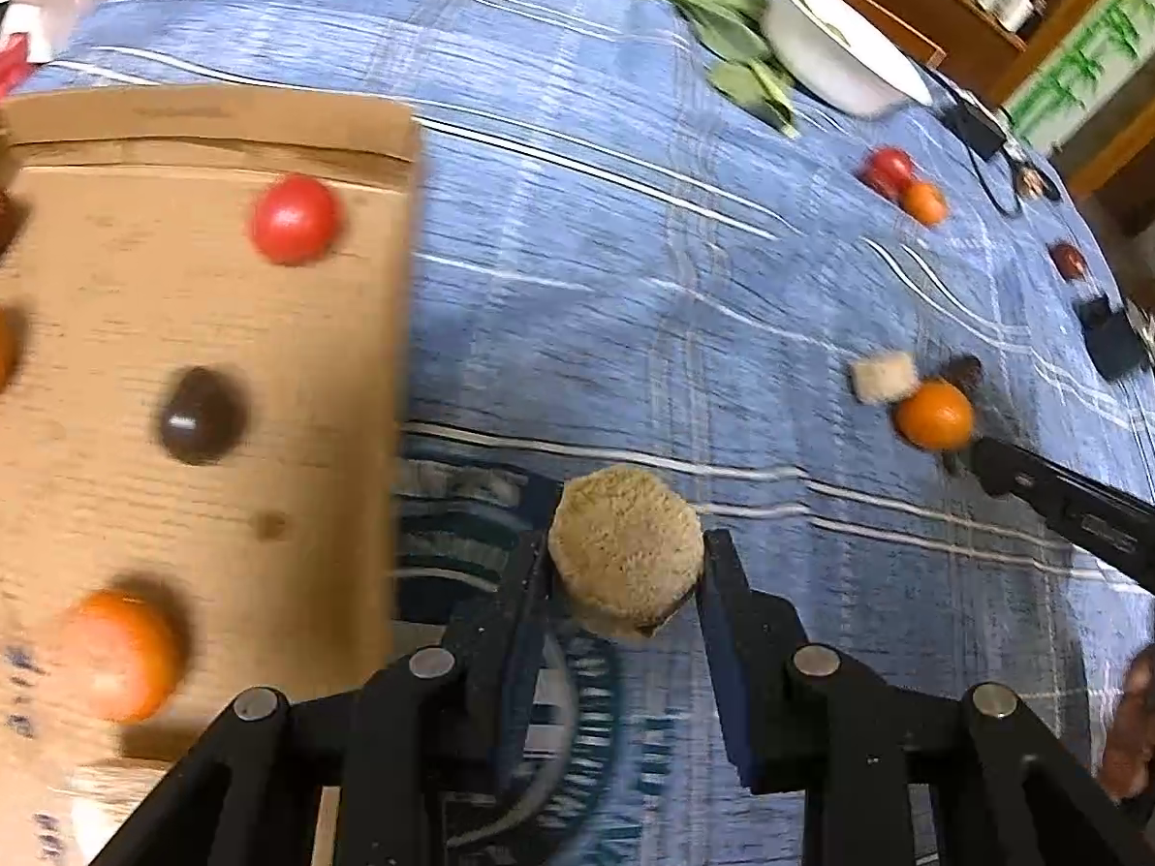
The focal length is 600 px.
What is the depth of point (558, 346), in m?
0.198
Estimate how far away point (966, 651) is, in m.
0.211
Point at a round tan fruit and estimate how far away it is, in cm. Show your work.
Pixel: (627, 551)
Endpoints: (598, 470), (659, 628)
Span in pixels = sqrt((659 - 598)^2 + (628 - 470)^2) = 169 px
Actual span ≈ 3.3 cm
Distance = focal length * actual span / span in pixels = 600 * 3.3 / 169 = 11.7 cm
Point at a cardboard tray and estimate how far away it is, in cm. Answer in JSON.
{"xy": [142, 128], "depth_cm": 15.5}
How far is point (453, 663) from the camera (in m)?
0.078
